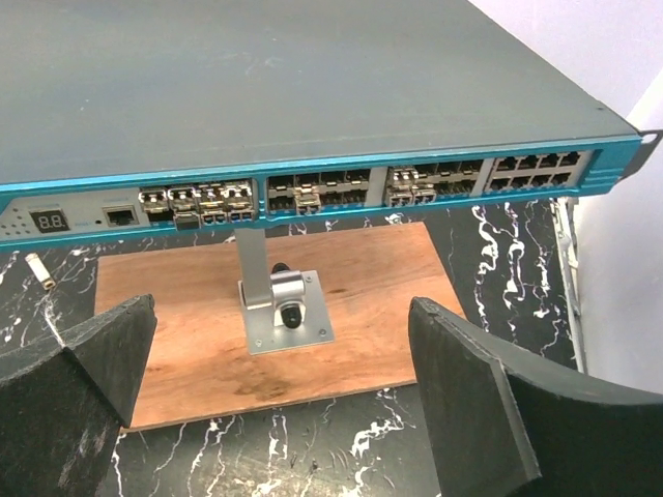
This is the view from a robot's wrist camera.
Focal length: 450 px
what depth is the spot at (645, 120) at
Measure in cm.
approx. 59.7 centimetres
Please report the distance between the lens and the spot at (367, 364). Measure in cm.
approx. 50.8 centimetres
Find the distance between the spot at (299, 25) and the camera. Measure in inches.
approx. 14.4 inches
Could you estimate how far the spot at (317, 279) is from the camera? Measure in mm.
approx. 564 millimetres
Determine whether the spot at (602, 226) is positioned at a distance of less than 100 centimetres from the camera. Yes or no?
yes
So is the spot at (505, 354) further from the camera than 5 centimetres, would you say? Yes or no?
yes
